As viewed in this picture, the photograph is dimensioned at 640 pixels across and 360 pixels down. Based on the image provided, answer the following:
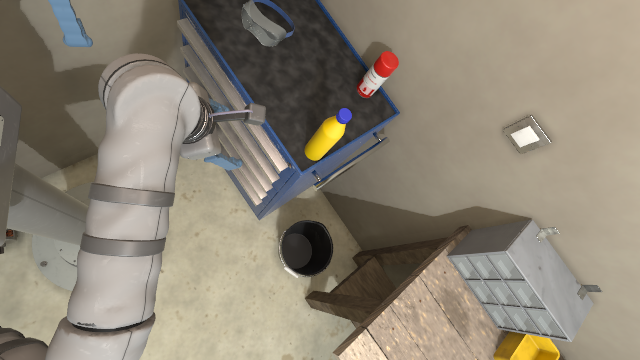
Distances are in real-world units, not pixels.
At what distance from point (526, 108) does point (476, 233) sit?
0.475 meters

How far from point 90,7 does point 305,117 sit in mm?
716

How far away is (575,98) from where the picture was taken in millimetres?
702

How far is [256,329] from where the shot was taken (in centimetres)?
165.4

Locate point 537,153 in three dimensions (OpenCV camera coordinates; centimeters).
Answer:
(57.9, -7.1, 82.9)

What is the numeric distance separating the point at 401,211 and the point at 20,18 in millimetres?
1449

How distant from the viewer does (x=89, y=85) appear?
119.5 cm

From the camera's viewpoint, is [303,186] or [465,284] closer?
[465,284]

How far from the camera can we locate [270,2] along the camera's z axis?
3.482ft

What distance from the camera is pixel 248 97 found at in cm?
94.6

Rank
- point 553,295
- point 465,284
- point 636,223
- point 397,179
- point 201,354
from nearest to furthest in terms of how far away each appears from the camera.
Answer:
point 636,223 → point 553,295 → point 465,284 → point 397,179 → point 201,354

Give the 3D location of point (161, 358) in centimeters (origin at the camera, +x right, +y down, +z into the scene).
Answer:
(-75.6, 85.1, 148.5)

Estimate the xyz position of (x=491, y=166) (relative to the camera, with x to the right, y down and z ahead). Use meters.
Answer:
(0.526, -0.041, 0.956)

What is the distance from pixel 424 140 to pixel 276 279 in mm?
1138

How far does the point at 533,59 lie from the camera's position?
2.384ft

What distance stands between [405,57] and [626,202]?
68.2 cm

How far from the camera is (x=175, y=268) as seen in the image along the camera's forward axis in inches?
63.37

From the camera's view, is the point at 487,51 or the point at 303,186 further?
the point at 303,186

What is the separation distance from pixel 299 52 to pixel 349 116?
0.447m

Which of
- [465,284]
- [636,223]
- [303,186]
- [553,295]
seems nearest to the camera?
[636,223]

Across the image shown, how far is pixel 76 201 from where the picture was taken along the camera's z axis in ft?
3.459

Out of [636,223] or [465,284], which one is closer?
[636,223]

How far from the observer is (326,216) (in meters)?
1.965
